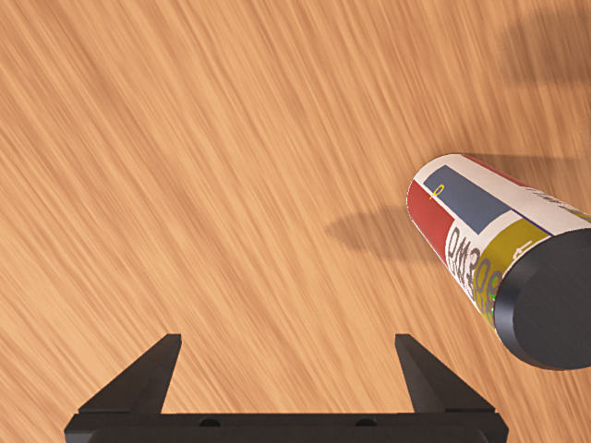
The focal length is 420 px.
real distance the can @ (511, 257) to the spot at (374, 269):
5.7 in
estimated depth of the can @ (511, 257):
5.4 in
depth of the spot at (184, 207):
10.5 in
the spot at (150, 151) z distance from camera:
10.0 in
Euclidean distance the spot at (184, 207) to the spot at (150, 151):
1.5 in
